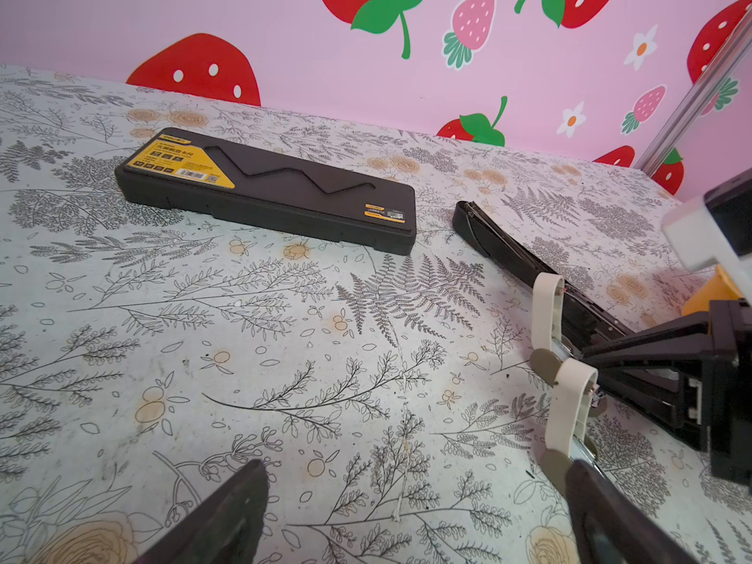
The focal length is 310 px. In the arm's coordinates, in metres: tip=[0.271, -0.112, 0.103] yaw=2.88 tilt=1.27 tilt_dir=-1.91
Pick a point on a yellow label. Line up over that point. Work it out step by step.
Yellow label: pixel (167, 159)
Spot straight below the gripper: (371, 545)
Offset right in the image ≈ -0.205 m
Offset up in the image ≈ 0.241 m
Image right, in the arm's axes = (cos(yaw), sin(yaw)) = (cos(2.88), sin(2.88)) = (-0.966, 0.259)
Image up, in the arm's axes = (-sin(yaw), cos(yaw)) = (-0.259, -0.966)
Move = offset right × image right + offset up × image up = -0.205 × (-0.966, 0.259) + 0.241 × (-0.259, -0.966) = (0.136, -0.286) m
Target = tip + move = (0.271, -0.112) + (0.136, -0.286) = (0.407, -0.398) m
Distance to move = √(0.136² + (-0.286)²) = 0.317 m
Lined up before the move (within 0.02 m)? 0.317 ≥ 0.02, so no
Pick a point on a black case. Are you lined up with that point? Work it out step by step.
Black case: pixel (289, 194)
Spot straight below the gripper: (371, 545)
Offset right in the image ≈ -0.103 m
Offset up in the image ≈ 0.232 m
Image right, in the arm's axes = (cos(yaw), sin(yaw)) = (cos(2.88), sin(2.88)) = (-0.966, 0.259)
Image up, in the arm's axes = (-sin(yaw), cos(yaw)) = (-0.259, -0.966)
Move = offset right × image right + offset up × image up = -0.103 × (-0.966, 0.259) + 0.232 × (-0.259, -0.966) = (0.039, -0.251) m
Target = tip + move = (0.271, -0.112) + (0.039, -0.251) = (0.310, -0.363) m
Distance to move = √(0.039² + (-0.251)²) = 0.254 m
Lined up (within 0.02 m)? 0.254 ≥ 0.02, so no
